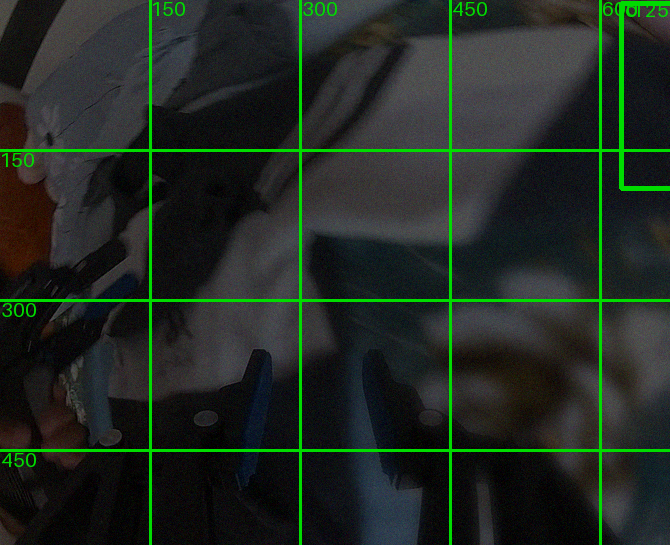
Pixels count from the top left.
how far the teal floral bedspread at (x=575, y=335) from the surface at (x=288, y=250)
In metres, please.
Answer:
0.17 m
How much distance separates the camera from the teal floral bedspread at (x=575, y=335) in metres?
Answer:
0.12 m
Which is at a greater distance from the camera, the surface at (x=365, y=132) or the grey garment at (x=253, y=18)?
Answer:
The grey garment at (x=253, y=18)
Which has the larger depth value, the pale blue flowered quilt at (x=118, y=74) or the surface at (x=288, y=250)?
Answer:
The pale blue flowered quilt at (x=118, y=74)
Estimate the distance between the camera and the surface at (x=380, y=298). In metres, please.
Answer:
0.19 m
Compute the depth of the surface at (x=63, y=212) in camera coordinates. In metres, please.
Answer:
0.61 m
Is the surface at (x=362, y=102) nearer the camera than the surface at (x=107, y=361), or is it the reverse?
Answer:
The surface at (x=362, y=102)
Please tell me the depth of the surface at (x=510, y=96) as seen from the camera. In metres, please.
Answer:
0.15 m
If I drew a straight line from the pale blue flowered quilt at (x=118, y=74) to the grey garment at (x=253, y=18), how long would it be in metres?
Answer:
0.66 m
